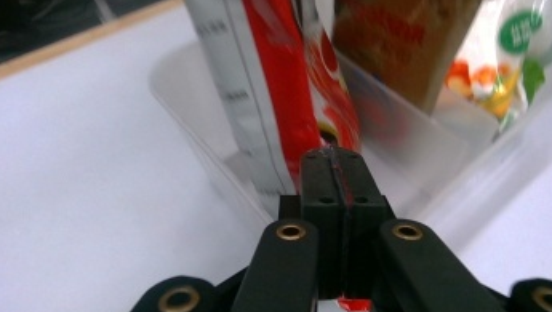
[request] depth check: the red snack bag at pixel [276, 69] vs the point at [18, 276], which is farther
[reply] The point at [18, 276]
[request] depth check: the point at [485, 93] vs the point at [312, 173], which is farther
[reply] The point at [485, 93]
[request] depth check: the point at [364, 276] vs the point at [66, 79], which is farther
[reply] The point at [66, 79]
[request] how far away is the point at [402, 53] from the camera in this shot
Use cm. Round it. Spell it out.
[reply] Eighteen centimetres
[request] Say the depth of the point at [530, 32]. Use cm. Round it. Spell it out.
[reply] Nineteen centimetres
